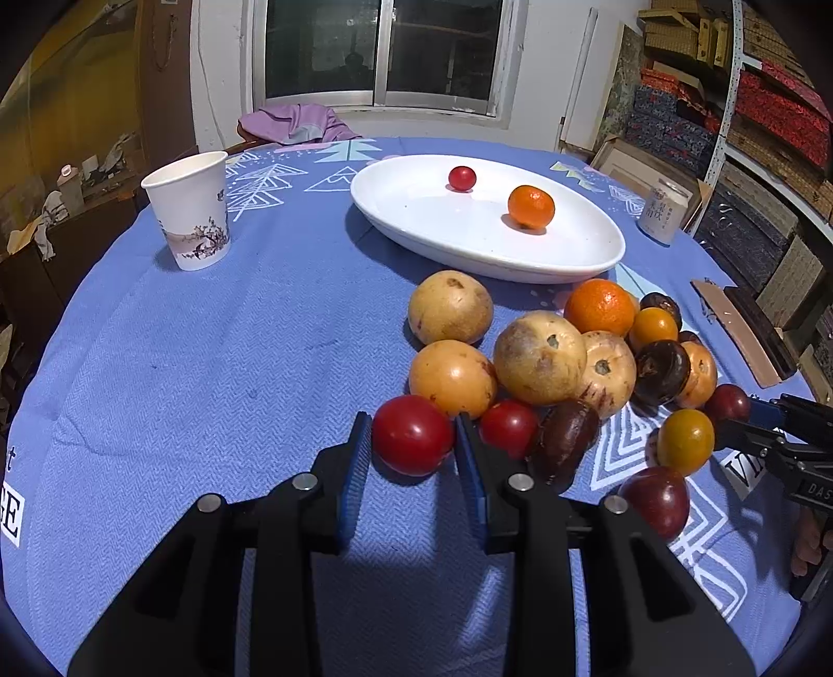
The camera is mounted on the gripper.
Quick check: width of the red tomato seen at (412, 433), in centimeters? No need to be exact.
3 cm
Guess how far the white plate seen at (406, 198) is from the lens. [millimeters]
296 mm
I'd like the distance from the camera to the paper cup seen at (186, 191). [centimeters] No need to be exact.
16 cm
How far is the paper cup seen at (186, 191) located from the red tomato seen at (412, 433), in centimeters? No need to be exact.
21 cm
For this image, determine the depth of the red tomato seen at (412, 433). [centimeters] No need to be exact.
11 cm
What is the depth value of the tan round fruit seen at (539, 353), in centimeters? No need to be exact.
12 cm
